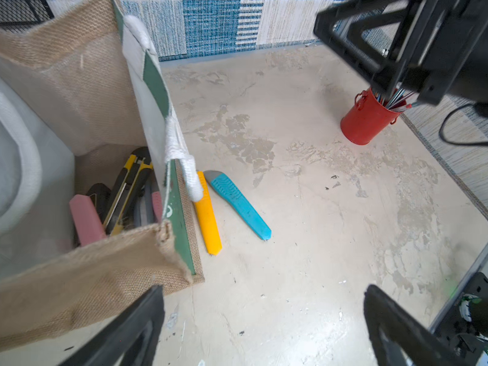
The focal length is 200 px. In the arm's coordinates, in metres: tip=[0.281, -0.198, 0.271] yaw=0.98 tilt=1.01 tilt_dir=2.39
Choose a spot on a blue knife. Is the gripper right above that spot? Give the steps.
Blue knife: at (224, 187)
Spot straight below the gripper: (223, 299)
Gap right in the picture ≈ -0.015 m
Gap up in the picture ≈ 0.167 m
Picture right, in the arm's axes = (cos(yaw), sin(yaw)) = (cos(0.98), sin(0.98)) = (0.557, 0.830)
Picture up, in the arm's axes = (-sin(yaw), cos(yaw)) = (-0.830, 0.557)
Move = gap right · picture right + gap up · picture up = -0.015 · (0.557, 0.830) + 0.167 · (-0.830, 0.557) = (-0.147, 0.081) m
New position = tip + move = (0.281, -0.198) + (-0.147, 0.081) = (0.134, -0.117) m
Length of the move = √((-0.147)² + 0.081²) = 0.168 m
Lined up (within 0.02 m)? 0.168 ≥ 0.02, so no
